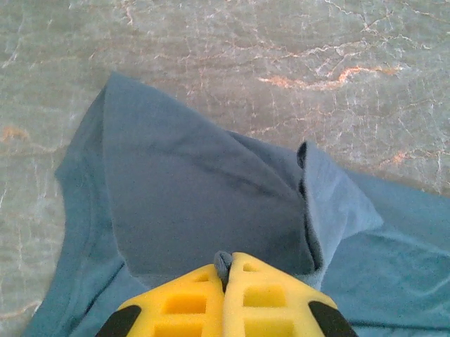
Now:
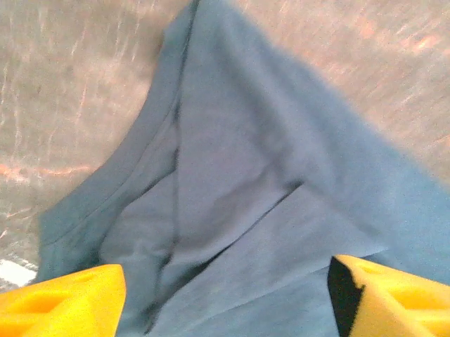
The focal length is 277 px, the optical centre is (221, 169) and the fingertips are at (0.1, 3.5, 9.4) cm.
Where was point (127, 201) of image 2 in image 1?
[73, 325]
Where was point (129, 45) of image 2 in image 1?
[49, 184]
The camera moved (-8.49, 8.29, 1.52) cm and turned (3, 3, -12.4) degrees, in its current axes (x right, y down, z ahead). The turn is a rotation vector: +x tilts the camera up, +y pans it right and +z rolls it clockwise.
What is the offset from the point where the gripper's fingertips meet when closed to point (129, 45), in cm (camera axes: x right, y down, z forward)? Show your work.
Same point in image 1: (49, 184)
Lens distortion: small
Corrected for the turn = (49, 184) rotated by (-3, -3, 12.4) degrees = (27, 159)
Shift in y = 159 - 45 = 114 px
Pixels from centre = 159 - 169 = -10 px
Depth = (focal length × move down - pixels from centre × move ahead) / shift = (277 × 8.29 - (-10) × 1.52) / 114 = (2296.33 - (-15.2)) / 114 = 2311.53 / 114 = 20.3 cm
Right of the camera = (x - centre x) × depth / focal length = (129 - 221) × 20.3 / 277 = -6.7 cm
Down from the camera = (y - centre y) × depth / focal length = (45 - 169) × 20.3 / 277 = -9.1 cm
Offset = (right, down, depth) - fingertips = (-6.7, -9.1, 20.3) - (0.1, 3.5, 9.4) = (-6.8, -12.6, 10.9) cm
Between the fingers? no
